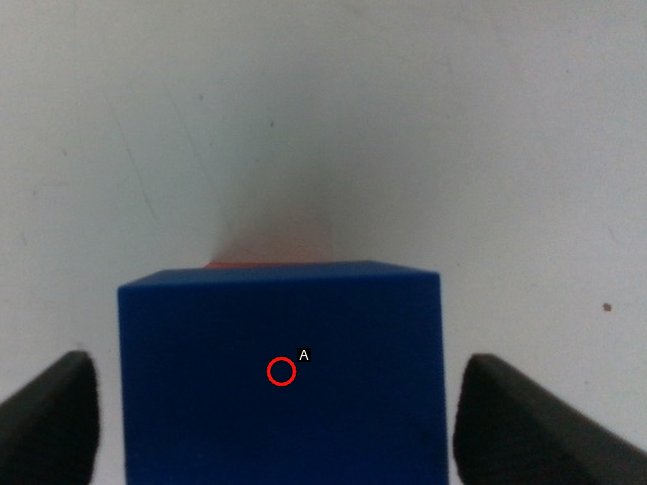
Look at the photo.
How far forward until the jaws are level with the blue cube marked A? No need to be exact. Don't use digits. one centimetre
